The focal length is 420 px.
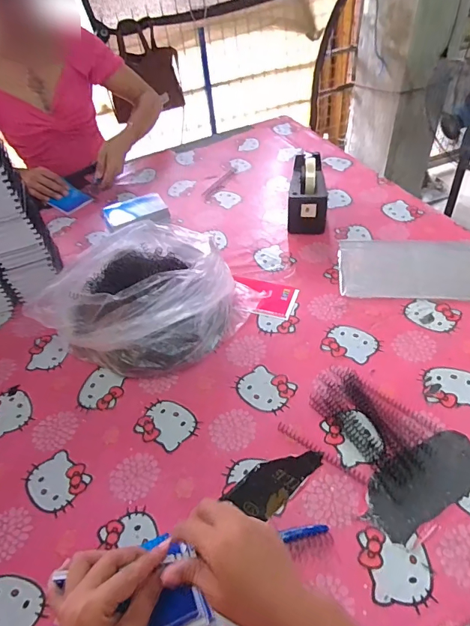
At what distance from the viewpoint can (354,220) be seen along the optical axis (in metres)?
0.925

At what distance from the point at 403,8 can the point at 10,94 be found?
1475 millimetres

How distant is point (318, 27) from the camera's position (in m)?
1.762

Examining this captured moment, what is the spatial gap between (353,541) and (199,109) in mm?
1699

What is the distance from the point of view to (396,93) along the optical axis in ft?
5.977

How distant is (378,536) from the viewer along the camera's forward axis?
491mm

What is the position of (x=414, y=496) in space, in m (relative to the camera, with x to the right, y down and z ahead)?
(0.218, 0.222, 0.518)

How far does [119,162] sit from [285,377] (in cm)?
74.5

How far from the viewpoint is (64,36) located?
1084 millimetres

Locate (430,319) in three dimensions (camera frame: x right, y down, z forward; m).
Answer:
(0.328, 0.010, 0.713)

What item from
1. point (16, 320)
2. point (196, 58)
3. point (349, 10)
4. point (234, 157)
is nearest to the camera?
point (16, 320)

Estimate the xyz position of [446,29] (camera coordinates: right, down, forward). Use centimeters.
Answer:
(84.1, -113.1, 168.4)

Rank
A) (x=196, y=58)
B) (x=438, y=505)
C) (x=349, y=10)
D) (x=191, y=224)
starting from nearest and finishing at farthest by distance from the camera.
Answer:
(x=438, y=505), (x=191, y=224), (x=196, y=58), (x=349, y=10)

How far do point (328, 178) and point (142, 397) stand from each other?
2.369 feet

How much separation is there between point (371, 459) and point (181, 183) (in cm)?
81.2

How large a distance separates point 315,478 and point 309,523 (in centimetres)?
5.5

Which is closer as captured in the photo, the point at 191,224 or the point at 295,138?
the point at 191,224

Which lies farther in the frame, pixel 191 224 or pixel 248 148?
pixel 248 148

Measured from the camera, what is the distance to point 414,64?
1708 mm

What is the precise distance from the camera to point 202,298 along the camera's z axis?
25.31 inches

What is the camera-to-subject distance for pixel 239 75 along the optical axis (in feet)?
5.798

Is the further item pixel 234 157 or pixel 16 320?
pixel 234 157

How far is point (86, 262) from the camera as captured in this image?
710 millimetres
